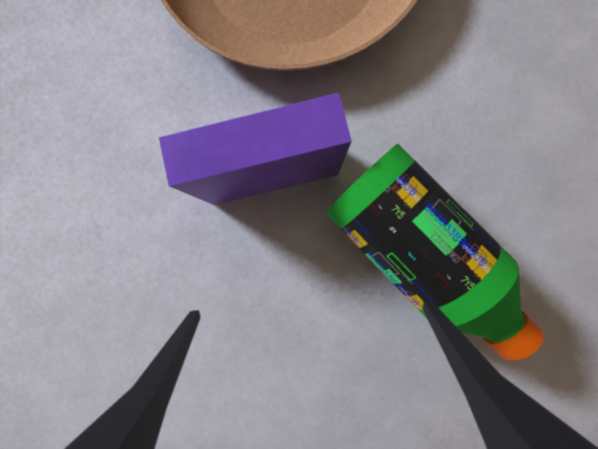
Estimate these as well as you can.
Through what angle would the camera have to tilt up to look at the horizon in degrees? 85 degrees
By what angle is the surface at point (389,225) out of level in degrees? 27 degrees
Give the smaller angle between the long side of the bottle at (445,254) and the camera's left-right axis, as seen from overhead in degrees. 47 degrees
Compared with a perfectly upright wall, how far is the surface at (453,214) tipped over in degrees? 59 degrees
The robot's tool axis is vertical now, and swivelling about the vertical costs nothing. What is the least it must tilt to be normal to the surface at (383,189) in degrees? 6 degrees
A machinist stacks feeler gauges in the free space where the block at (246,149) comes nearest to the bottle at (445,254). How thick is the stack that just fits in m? 0.016 meters
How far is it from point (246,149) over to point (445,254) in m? 0.123 meters
